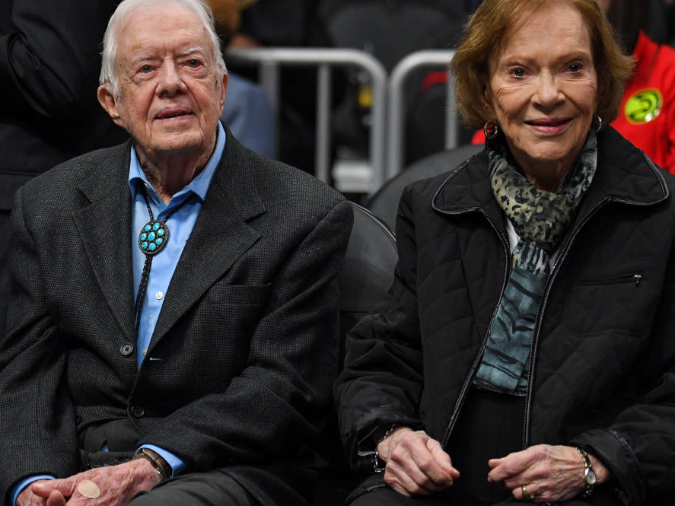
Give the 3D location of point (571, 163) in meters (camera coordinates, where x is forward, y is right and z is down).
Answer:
(5.54, 0.49, -0.19)

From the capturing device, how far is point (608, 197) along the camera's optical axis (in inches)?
208

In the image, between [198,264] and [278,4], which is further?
[278,4]

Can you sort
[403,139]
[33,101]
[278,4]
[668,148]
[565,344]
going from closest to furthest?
1. [565,344]
2. [33,101]
3. [668,148]
4. [403,139]
5. [278,4]

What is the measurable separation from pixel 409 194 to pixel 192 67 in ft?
1.87

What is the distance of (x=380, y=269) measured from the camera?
6.21 metres

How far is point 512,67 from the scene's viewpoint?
18.3 ft

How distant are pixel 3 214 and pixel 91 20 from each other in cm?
52

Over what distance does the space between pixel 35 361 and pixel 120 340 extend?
26 cm

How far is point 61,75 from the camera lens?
6339 millimetres

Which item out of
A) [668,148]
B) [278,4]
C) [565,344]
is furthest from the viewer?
[278,4]

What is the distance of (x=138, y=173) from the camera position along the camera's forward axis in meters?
6.06

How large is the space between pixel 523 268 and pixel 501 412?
297mm

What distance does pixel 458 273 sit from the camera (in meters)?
5.51

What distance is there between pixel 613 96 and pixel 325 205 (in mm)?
713

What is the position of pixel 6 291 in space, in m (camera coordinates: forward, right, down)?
(6.47, -0.81, 0.09)

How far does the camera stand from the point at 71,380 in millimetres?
5927

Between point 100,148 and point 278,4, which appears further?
point 278,4

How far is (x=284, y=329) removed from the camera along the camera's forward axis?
18.7ft

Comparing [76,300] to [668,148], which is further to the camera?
[668,148]

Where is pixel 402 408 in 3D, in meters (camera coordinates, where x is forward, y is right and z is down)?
(5.50, 0.13, 0.32)

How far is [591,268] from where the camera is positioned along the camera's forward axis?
529cm

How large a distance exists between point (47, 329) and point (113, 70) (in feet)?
2.00
